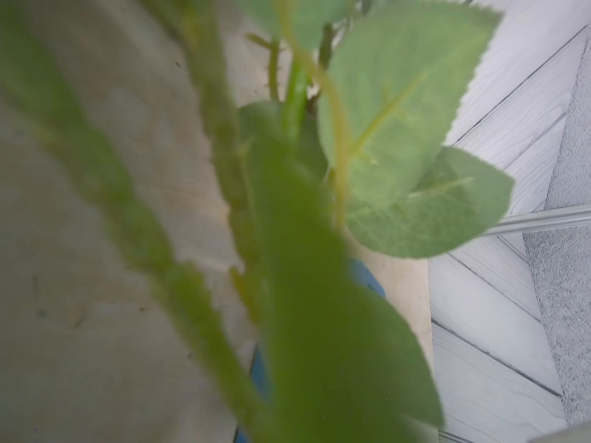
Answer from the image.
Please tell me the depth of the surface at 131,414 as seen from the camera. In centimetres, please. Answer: 7.9 centimeters
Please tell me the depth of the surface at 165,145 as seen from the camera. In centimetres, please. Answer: 9.9 centimeters
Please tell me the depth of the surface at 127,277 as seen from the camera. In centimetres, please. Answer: 8.4 centimeters
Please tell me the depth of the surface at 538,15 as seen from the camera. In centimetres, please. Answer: 25.5 centimeters
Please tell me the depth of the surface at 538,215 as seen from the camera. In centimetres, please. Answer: 49.4 centimeters
